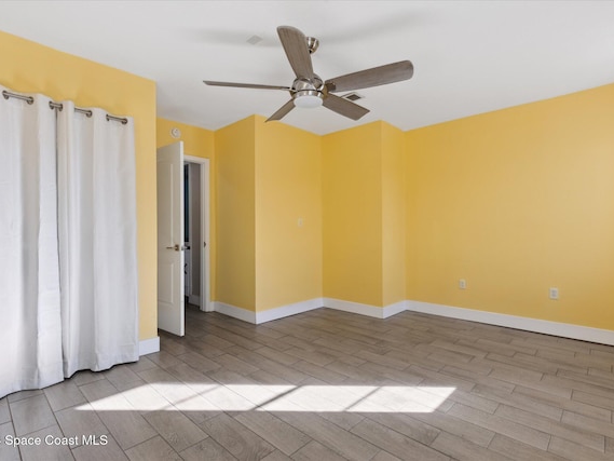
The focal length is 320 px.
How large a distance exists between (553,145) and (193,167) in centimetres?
482

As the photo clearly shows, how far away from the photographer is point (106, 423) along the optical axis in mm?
1982

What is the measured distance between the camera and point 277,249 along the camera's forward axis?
4433 mm

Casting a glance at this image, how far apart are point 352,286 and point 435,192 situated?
1.79 m

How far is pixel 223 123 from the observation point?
4.47 m

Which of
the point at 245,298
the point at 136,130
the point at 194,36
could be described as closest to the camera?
the point at 194,36

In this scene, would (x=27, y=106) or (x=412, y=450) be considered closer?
(x=412, y=450)

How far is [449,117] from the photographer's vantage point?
4.23 m

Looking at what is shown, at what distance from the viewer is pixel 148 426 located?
1.96 m

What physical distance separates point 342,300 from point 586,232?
9.85 ft

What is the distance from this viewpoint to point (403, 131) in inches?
188

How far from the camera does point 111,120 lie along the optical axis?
9.14ft

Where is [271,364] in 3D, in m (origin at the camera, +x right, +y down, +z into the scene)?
(-0.32, 1.20, 2.88)

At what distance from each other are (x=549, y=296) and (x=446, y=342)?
137 cm

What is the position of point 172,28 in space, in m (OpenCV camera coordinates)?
(-1.00, -1.49, 2.37)

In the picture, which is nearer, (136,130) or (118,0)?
(118,0)

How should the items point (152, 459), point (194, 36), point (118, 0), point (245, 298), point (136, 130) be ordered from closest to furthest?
point (152, 459)
point (118, 0)
point (194, 36)
point (136, 130)
point (245, 298)

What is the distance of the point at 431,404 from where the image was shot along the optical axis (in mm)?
2216

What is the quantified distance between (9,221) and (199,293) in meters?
3.09

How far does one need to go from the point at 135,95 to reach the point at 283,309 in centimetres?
305

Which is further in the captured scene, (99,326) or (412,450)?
(99,326)

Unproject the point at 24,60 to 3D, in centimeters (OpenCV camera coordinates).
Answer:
(-216, -129, 245)

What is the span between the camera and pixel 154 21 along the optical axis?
2.28m
